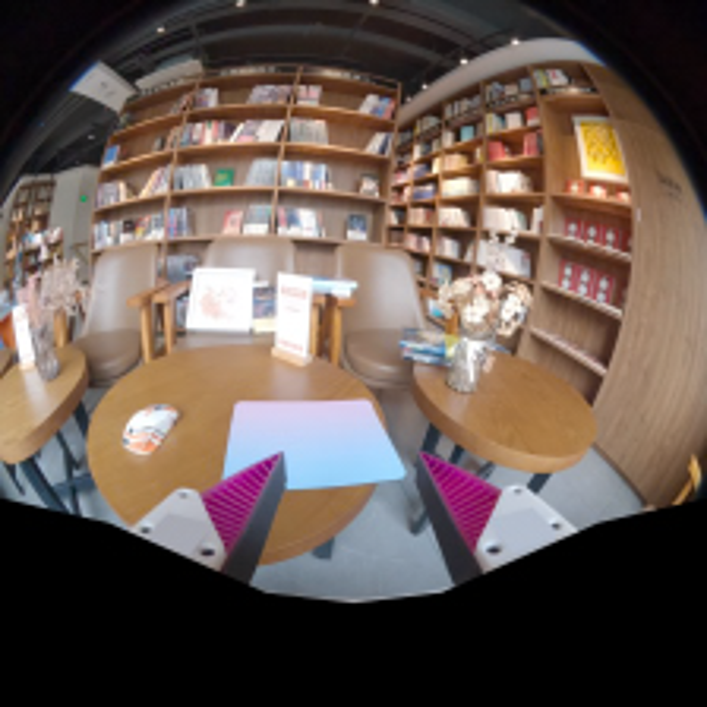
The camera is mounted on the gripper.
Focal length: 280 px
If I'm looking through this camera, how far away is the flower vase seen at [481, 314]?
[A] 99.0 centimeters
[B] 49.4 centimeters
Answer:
B
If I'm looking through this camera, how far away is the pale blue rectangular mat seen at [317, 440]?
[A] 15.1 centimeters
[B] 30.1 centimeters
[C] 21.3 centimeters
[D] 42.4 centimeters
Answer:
D
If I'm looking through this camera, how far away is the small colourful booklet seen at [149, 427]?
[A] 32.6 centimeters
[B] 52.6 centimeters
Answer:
A
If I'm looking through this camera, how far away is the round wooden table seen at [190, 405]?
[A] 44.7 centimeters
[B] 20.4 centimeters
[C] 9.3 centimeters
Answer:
A
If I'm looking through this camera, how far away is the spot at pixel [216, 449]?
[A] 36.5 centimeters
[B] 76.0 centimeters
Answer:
A
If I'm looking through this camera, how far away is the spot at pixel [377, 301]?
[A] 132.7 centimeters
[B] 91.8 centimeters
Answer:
A
